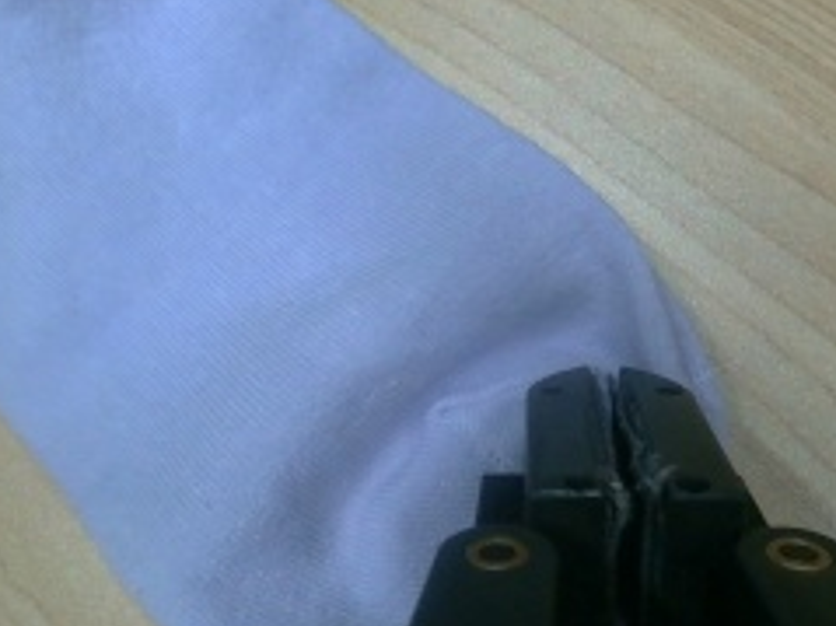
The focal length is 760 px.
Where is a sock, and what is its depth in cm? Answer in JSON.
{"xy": [253, 267], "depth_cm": 10.9}
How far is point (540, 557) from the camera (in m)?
0.070
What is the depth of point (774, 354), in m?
0.119
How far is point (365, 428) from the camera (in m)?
0.099
